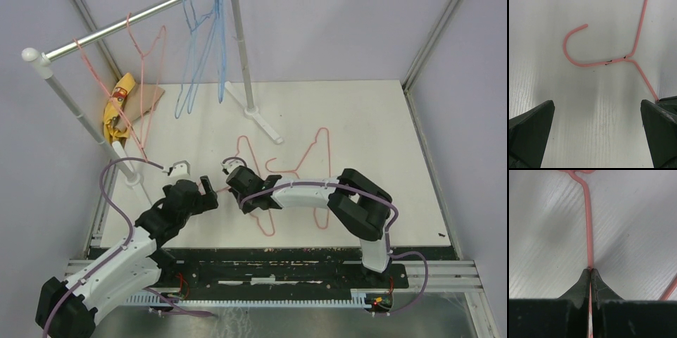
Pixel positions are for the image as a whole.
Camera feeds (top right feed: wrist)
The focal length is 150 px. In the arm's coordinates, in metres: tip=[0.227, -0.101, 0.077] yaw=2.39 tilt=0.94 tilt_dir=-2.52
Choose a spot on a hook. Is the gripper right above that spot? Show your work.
Hook: at (564, 46)
Going straight down, the gripper lands at: (584, 99)
Offset right in the image ≈ -0.028 m
Offset up in the image ≈ 0.072 m
Image right, in the arm's axes = (cos(yaw), sin(yaw)) = (cos(2.39), sin(2.39)) = (-0.731, 0.683)
Image up, in the arm's axes = (-sin(yaw), cos(yaw)) = (-0.683, -0.731)
Move = offset right · image right + offset up · image up = -0.028 · (-0.731, 0.683) + 0.072 · (-0.683, -0.731) = (-0.029, -0.072) m
New position = tip + move = (0.227, -0.101) + (-0.029, -0.072) = (0.198, -0.173) m
Length of the move = √((-0.029)² + (-0.072)²) = 0.078 m
Lined up (within 0.02 m)? 0.078 ≥ 0.02, so no
